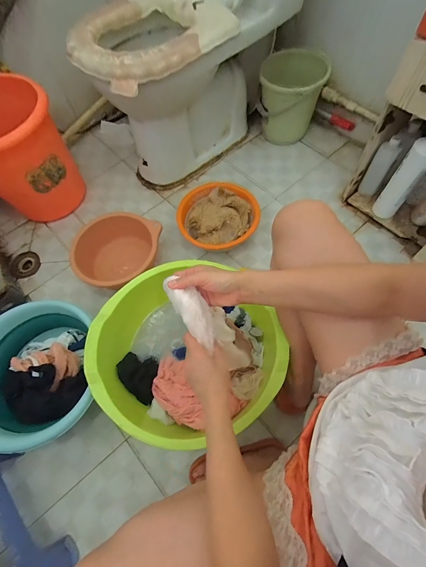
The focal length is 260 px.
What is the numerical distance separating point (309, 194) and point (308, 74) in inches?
17.56

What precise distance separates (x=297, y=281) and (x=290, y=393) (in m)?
0.364

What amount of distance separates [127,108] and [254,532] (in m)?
1.015

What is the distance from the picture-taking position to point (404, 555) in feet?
0.501

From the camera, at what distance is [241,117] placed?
111.3cm

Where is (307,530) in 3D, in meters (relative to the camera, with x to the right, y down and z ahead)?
(0.128, 0.333, 0.300)

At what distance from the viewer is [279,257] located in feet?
1.578

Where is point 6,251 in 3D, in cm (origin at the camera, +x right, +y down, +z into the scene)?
(-75.0, -10.2, 97.3)

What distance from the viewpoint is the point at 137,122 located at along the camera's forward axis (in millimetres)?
910

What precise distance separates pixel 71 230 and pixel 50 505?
0.855 metres

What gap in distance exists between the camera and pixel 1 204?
1.033 meters

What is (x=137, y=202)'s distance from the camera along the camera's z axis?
1033mm

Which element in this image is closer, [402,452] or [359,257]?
[402,452]

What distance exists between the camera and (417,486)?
0.164m

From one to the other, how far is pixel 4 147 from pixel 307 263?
33.08 inches

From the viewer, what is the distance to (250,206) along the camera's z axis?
0.904 metres

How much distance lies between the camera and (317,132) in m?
1.117

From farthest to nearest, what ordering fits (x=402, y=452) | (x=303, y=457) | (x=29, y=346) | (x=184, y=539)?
(x=29, y=346) > (x=303, y=457) > (x=184, y=539) > (x=402, y=452)

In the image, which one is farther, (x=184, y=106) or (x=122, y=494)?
(x=184, y=106)

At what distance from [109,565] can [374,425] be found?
336 mm

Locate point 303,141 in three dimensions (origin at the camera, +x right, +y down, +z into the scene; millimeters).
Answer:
(372, -561, 1130)

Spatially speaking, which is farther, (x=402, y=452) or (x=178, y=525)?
(x=178, y=525)

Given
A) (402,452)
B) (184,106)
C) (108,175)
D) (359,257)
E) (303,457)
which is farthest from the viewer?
(108,175)
